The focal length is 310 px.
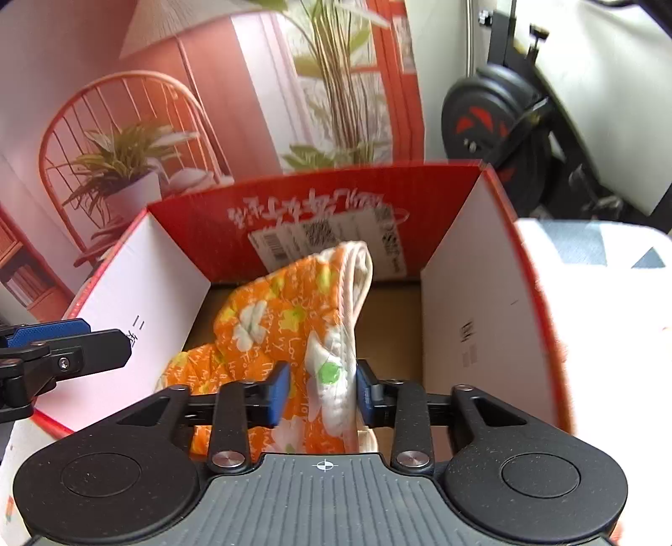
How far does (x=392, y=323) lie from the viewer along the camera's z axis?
0.26m

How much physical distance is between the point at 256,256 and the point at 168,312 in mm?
103

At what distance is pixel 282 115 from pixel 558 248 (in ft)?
1.87

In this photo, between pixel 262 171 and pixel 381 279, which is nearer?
pixel 381 279

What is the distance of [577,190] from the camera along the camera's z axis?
0.41 metres

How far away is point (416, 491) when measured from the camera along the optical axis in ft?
0.16

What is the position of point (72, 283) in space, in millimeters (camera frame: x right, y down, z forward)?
(-664, -28, 640)

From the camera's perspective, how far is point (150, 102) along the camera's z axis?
467 millimetres

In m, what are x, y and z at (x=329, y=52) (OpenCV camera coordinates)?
(0.017, -0.499, 0.508)

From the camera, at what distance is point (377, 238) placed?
0.25 metres

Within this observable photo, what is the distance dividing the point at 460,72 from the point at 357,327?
117.3 centimetres

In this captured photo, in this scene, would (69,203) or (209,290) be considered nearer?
(209,290)

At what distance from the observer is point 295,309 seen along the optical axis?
0.602 ft

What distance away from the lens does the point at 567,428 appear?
78 millimetres

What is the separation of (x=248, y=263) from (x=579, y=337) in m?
0.33

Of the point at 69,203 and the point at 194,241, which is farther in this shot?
the point at 69,203

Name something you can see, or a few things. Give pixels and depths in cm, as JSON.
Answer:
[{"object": "box", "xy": [462, 303], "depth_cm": 18.9}]

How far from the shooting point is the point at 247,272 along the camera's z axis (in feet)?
1.03
